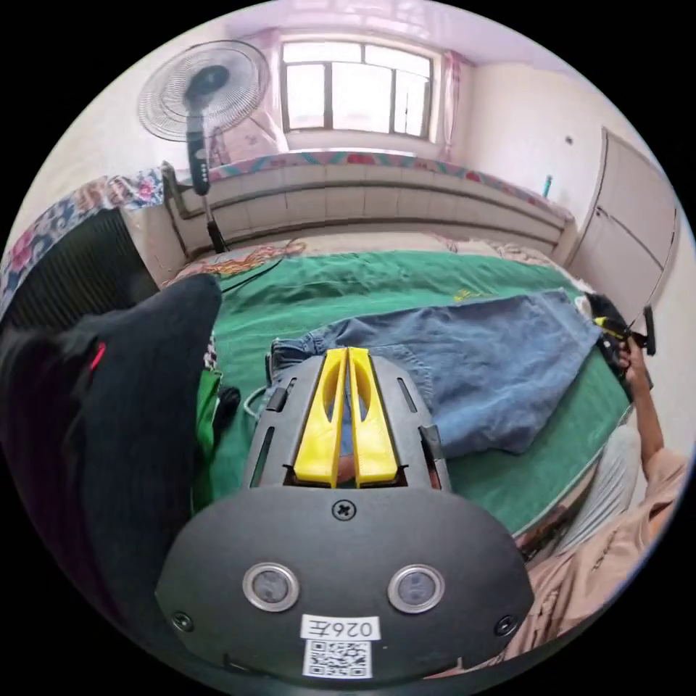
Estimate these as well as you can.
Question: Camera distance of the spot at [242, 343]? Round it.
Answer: Around 53 cm.

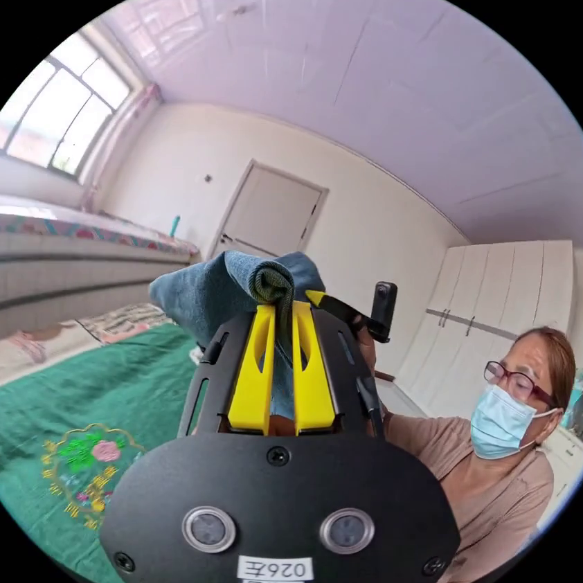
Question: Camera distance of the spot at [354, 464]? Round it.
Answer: Around 4 cm.

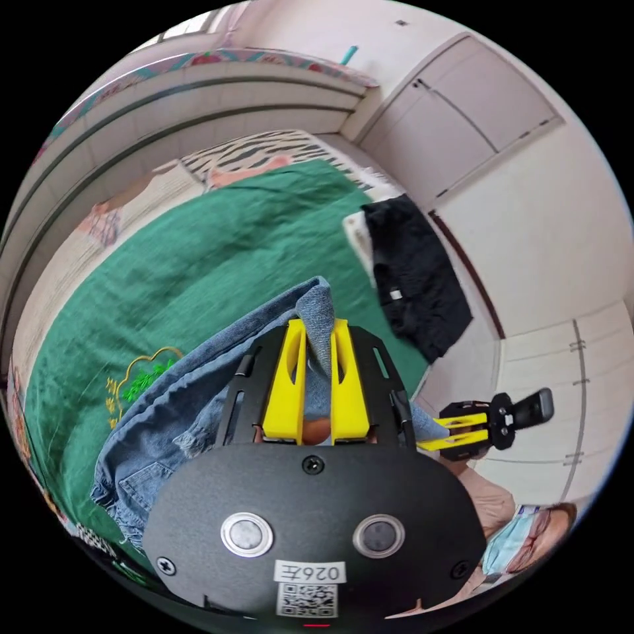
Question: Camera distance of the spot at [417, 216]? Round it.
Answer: Around 71 cm.

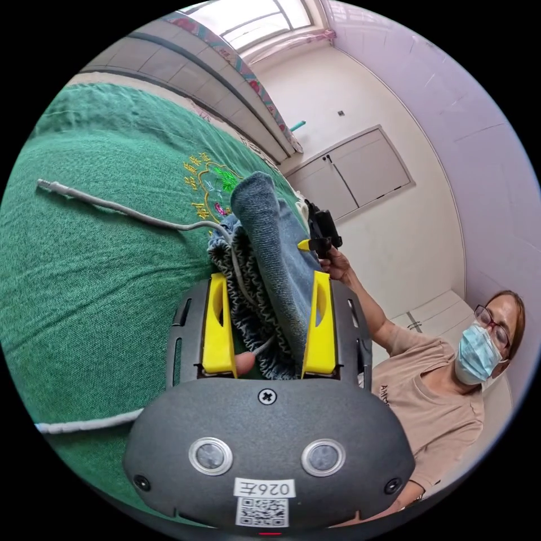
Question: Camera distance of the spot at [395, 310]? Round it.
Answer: Around 328 cm.

